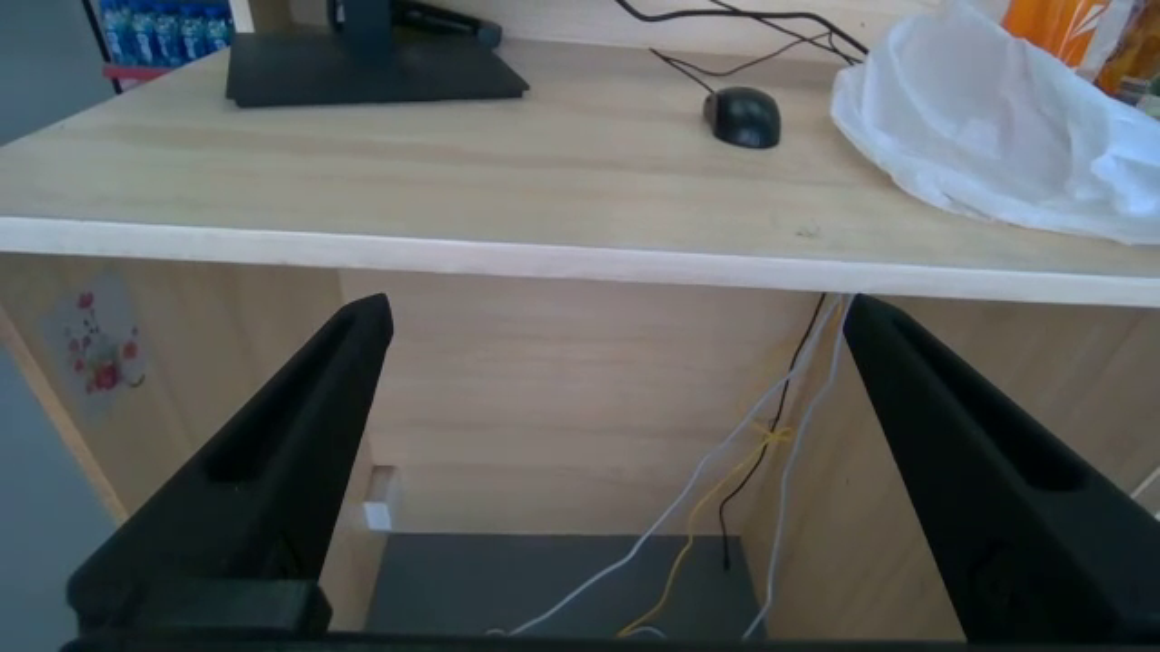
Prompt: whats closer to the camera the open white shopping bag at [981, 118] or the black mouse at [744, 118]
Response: the open white shopping bag

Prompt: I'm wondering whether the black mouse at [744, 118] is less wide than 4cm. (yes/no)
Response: no

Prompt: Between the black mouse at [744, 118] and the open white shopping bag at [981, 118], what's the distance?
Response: ~15.1cm

